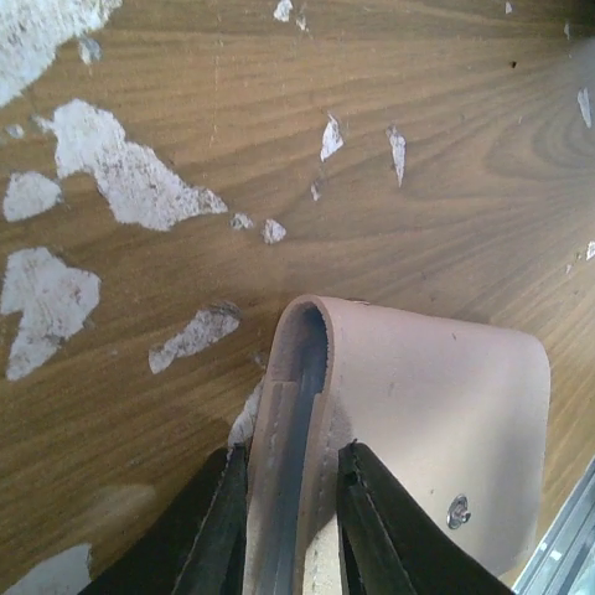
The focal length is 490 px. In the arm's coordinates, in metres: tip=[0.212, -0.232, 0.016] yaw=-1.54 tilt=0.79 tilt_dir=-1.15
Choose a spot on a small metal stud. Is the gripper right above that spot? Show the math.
Small metal stud: pixel (458, 508)
Going straight down, the gripper lands at: (289, 477)
Error right in the image ≈ 0.057 m
Error up in the image ≈ -0.030 m
Image right, in the arm's axes = (cos(yaw), sin(yaw)) = (cos(-1.54), sin(-1.54)) = (0.031, -1.000)
Image up, in the arm's axes = (-sin(yaw), cos(yaw)) = (1.000, 0.031)
Move = error right · image right + error up · image up = 0.057 · (0.031, -1.000) + (-0.030) · (1.000, 0.031) = (-0.028, -0.058) m
Target = tip + move = (0.212, -0.232) + (-0.028, -0.058) = (0.184, -0.290) m
Distance to move = √((-0.028)² + (-0.058)²) = 0.064 m
Lined up (within 0.02 m)? 0.064 ≥ 0.02, so no
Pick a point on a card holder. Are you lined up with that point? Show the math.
Card holder: pixel (436, 409)
Going straight down, the gripper lands at: (289, 477)
Error right in the image ≈ 0.044 m
Error up in the image ≈ 0.003 m
Image right, in the arm's axes = (cos(yaw), sin(yaw)) = (cos(-1.54), sin(-1.54)) = (0.031, -1.000)
Image up, in the arm's axes = (-sin(yaw), cos(yaw)) = (1.000, 0.031)
Move = error right · image right + error up · image up = 0.044 · (0.031, -1.000) + 0.003 · (1.000, 0.031) = (0.004, -0.044) m
Target = tip + move = (0.212, -0.232) + (0.004, -0.044) = (0.216, -0.276) m
Distance to move = √(0.004² + (-0.044)²) = 0.044 m
Lined up (within 0.02 m)? 0.044 ≥ 0.02, so no
